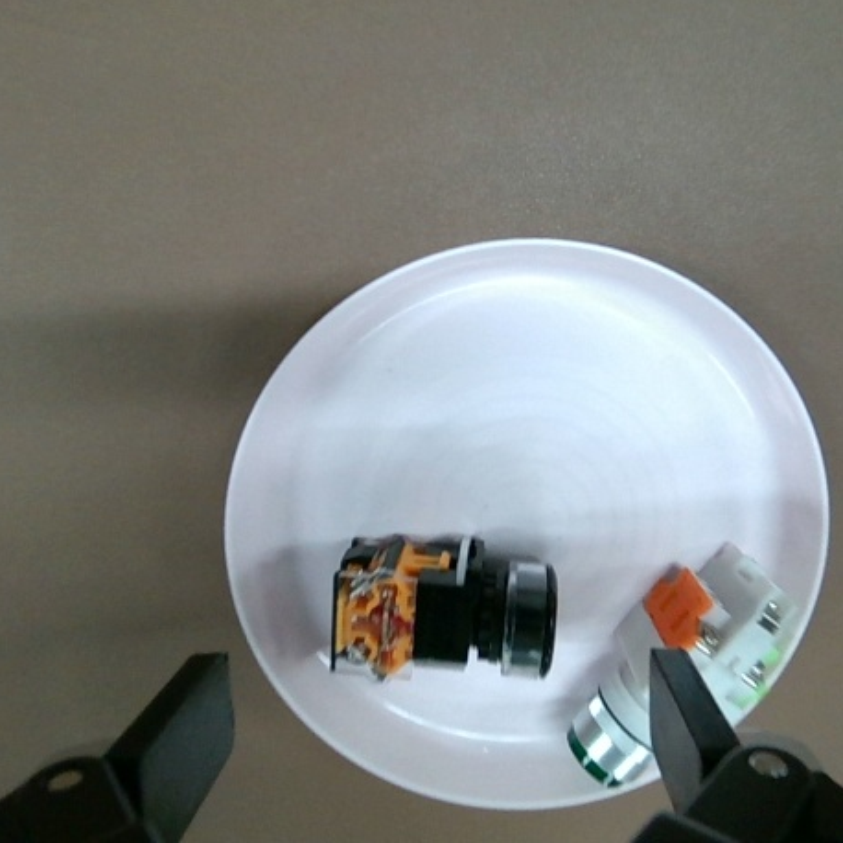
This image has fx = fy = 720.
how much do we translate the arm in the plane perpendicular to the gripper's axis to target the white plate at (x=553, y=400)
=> Right: 32 mm, then up: 54 mm.
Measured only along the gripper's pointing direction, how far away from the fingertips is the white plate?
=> ~67 mm.
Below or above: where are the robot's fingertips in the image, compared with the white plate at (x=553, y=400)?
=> Below.
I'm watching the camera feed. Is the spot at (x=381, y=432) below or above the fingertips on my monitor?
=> Above.
